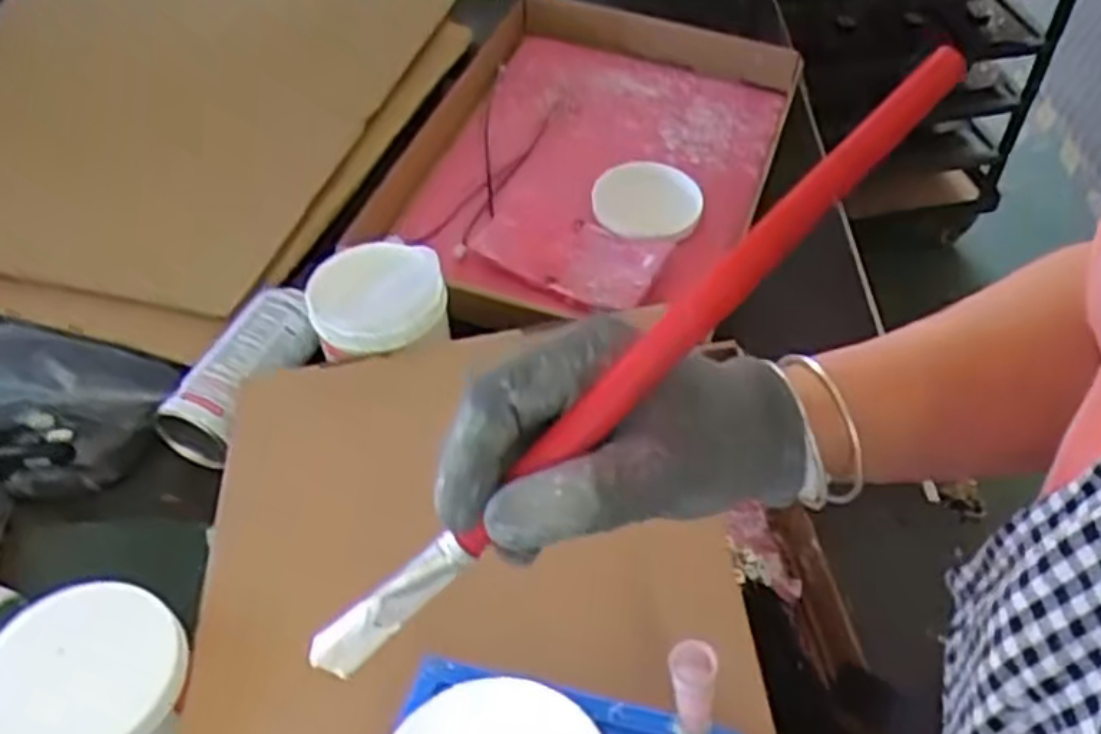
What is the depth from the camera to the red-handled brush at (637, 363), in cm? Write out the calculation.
Edges: (319, 668), (966, 62)
Physical size across the view ≈ 28.5 cm
Apparent size = √((966 - 319)² + (668 - 62)²) = 886 px
Focal length ≈ 950 px
Depth = focal length · physical size / apparent size = 950 · 28.5 / 886 = 30.6 cm
